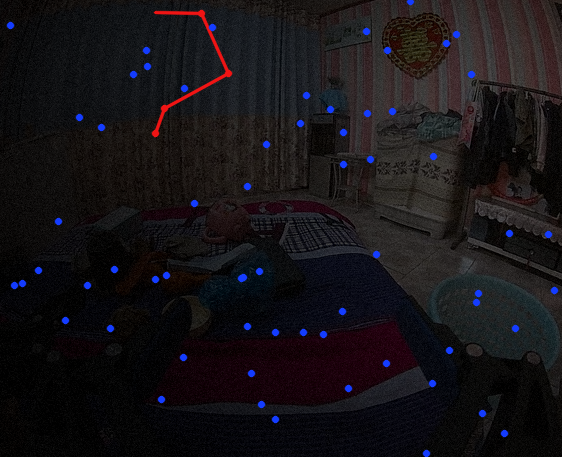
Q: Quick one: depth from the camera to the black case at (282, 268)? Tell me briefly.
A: Close to 0.364 metres.
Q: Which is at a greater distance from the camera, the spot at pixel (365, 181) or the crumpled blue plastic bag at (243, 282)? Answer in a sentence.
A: The more distant is the spot at pixel (365, 181).
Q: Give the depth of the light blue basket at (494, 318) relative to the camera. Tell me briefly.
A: Somewhere near 0.315 metres.
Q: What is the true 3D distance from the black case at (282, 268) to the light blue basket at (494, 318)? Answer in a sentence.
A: I'd say 0.415 metres.
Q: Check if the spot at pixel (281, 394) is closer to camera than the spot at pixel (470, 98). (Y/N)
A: Y.
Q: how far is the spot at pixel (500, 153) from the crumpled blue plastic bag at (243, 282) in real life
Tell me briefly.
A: Roughly 1.801 metres in a straight line.
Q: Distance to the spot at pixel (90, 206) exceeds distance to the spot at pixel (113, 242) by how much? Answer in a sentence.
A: Depth difference is 1.569 metres.
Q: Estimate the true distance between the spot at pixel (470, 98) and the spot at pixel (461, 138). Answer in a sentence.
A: I'd say 0.353 metres.
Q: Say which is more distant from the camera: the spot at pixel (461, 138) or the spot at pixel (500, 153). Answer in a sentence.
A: The spot at pixel (461, 138) is the more distant one.
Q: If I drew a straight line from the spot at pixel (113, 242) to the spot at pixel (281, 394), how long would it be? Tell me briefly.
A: Somewhere around 0.300 metres.
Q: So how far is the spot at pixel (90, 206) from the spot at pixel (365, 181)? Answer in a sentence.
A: They're about 2.879 metres apart.
